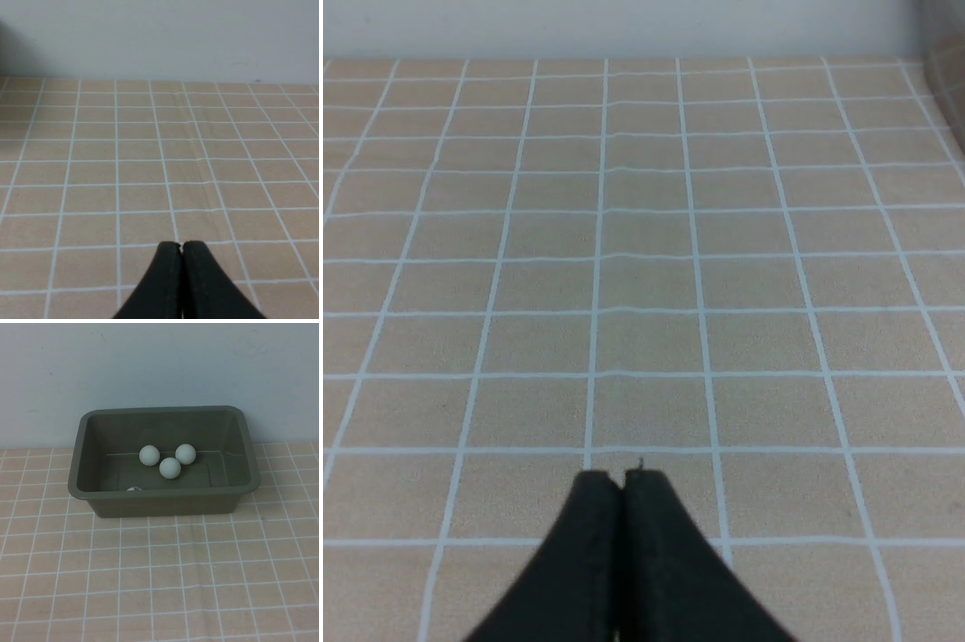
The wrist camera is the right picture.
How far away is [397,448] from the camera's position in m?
0.287

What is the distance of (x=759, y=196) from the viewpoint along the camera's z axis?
40.1cm

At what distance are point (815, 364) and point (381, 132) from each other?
0.935 ft

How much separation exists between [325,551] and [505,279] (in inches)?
5.71

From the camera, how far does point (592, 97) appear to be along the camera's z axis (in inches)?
19.16

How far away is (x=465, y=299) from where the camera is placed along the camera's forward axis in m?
0.348

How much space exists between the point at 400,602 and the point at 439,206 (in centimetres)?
21.5

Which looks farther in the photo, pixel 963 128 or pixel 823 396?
pixel 963 128

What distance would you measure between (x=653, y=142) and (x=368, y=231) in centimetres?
16.2

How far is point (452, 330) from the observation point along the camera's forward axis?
1.095ft

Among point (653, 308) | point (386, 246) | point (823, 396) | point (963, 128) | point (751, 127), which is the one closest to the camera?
point (823, 396)

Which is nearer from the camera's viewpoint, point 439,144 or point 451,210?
point 451,210

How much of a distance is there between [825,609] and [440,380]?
16.4 centimetres

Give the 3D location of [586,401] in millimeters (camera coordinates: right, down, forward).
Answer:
(-22, 31, 305)

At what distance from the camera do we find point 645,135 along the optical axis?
453 millimetres

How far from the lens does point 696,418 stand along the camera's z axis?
0.983ft

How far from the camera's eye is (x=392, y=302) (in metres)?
0.347

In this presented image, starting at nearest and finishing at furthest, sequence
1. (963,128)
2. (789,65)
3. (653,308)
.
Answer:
(653,308)
(963,128)
(789,65)

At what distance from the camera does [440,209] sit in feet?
1.307

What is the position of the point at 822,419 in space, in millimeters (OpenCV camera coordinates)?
(65, 36, 299)

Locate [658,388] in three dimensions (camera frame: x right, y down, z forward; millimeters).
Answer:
(5, 26, 310)

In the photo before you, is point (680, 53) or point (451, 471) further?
point (680, 53)

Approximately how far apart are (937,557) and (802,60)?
35.6 centimetres
